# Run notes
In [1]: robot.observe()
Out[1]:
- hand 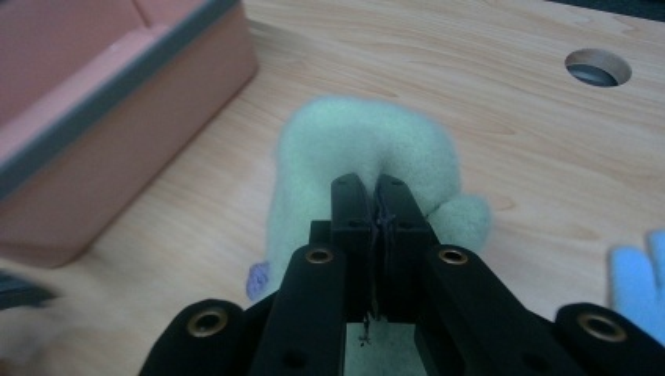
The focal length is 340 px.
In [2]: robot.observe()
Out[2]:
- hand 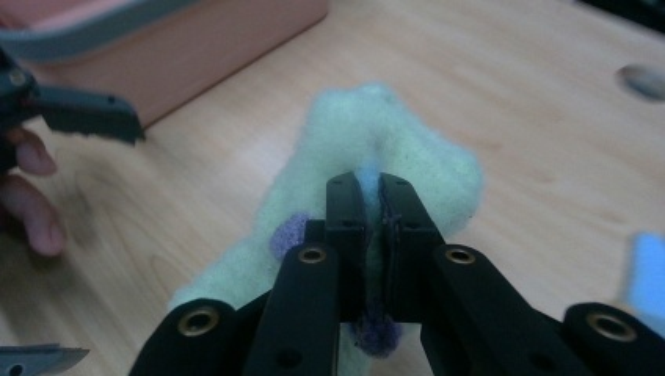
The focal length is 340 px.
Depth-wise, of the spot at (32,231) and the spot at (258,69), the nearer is the spot at (32,231).
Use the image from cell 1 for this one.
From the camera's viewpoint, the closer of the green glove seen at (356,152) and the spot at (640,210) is the green glove seen at (356,152).
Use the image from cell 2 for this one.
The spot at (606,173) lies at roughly 250 millimeters from the camera.
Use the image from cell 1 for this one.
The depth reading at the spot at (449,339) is 65 millimeters.
